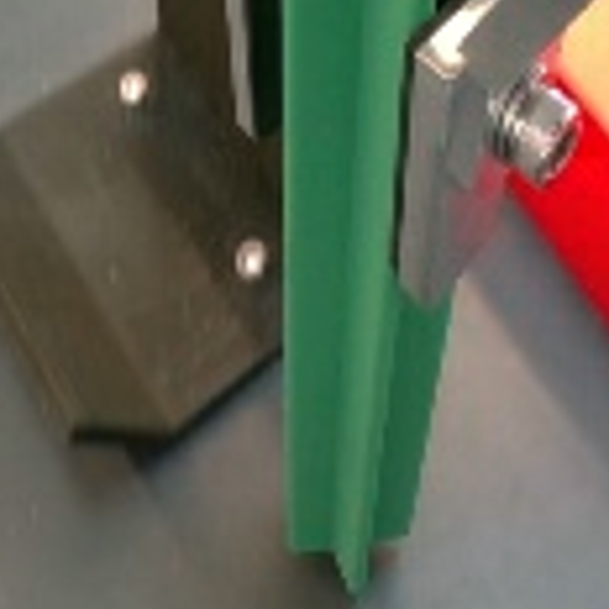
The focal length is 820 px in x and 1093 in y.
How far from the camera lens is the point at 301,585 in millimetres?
232

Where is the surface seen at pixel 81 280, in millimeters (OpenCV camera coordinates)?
(-72, -6, 268)

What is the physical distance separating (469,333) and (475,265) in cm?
2.2

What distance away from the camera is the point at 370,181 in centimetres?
15.3

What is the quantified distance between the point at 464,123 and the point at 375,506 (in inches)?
4.49

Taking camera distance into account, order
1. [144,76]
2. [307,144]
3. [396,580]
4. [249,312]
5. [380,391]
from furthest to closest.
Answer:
[144,76] > [249,312] > [396,580] > [380,391] > [307,144]

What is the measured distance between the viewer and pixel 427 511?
0.794ft

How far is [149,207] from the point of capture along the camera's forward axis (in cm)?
28.3

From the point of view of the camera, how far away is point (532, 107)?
0.383ft

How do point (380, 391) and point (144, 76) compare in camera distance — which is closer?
point (380, 391)

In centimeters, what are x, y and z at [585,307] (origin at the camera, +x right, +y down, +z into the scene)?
(9.5, 0.1, 27.5)

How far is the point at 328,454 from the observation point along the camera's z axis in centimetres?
20.7

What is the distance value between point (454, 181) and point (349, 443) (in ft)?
0.259

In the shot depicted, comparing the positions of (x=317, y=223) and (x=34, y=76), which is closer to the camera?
(x=317, y=223)

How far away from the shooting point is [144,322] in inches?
10.33

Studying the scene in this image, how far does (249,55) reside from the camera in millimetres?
155

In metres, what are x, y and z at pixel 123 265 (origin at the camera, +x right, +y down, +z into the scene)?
(-0.060, -0.010, 0.273)

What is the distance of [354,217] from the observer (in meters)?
0.164

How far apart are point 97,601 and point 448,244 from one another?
140mm

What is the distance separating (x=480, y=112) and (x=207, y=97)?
0.200m

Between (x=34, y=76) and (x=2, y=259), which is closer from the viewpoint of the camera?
(x=2, y=259)

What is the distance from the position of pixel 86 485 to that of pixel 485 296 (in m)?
0.137

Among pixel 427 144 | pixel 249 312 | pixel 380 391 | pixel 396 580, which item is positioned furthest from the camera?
pixel 249 312
